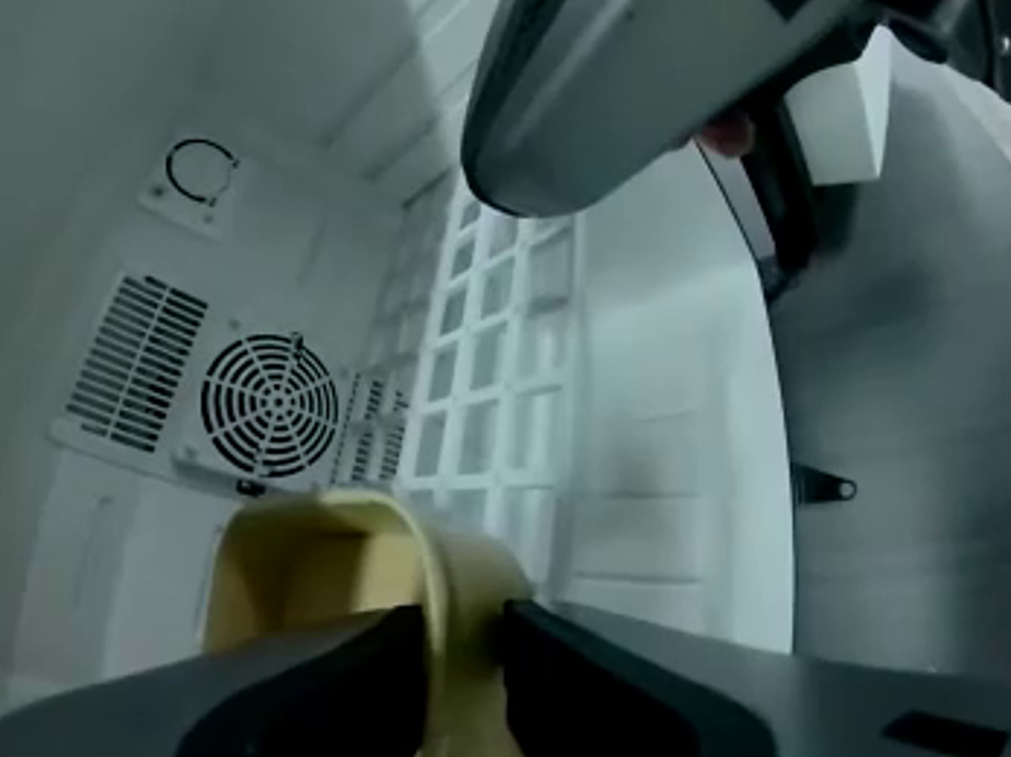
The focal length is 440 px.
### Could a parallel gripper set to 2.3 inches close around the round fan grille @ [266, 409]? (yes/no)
no

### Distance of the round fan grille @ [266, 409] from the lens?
Its depth is about 23.1 centimetres.

